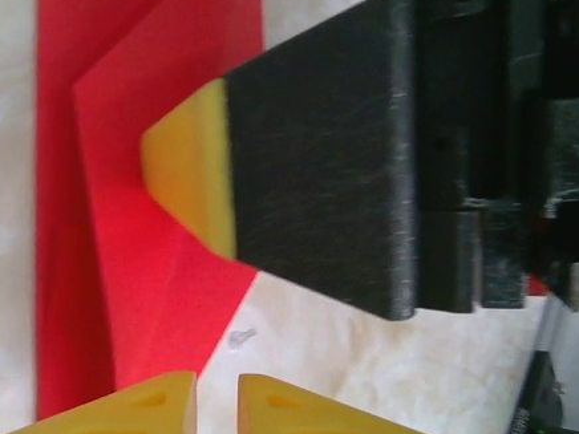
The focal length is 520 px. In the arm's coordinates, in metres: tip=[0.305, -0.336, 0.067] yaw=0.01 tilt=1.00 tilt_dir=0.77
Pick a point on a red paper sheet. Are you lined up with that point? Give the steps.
Red paper sheet: at (141, 17)
Spot straight below the gripper: (58, 368)
Offset right in the image: about 0.020 m
Offset up in the image: about 0.101 m
Image right, in the arm's axes = (cos(yaw), sin(yaw)) = (cos(0.01), sin(0.01)) = (1.000, 0.010)
Image up, in the arm's axes = (-sin(yaw), cos(yaw)) = (-0.010, 1.000)
Move = offset right * image right + offset up * image up = 0.020 * (1.000, 0.010) + 0.101 * (-0.010, 1.000) = (0.019, 0.101) m
New position = tip + move = (0.305, -0.336) + (0.019, 0.101) = (0.324, -0.235) m
Distance to move = sqrt(0.019^2 + 0.101^2) = 0.103 m
Lined up (within 0.02 m)? 0.103 >= 0.02, so no
